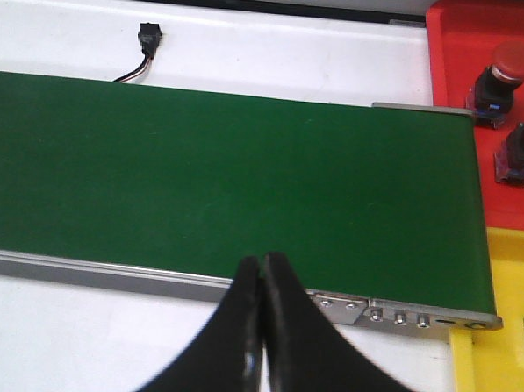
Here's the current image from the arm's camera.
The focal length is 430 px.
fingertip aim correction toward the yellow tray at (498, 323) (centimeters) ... right by 14.0 and down by 10.4
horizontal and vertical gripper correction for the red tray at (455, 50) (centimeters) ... right by 20.3 and up by 3.1
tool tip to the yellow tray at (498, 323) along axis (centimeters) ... 10.9
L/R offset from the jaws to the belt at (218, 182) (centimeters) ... left by 3.0
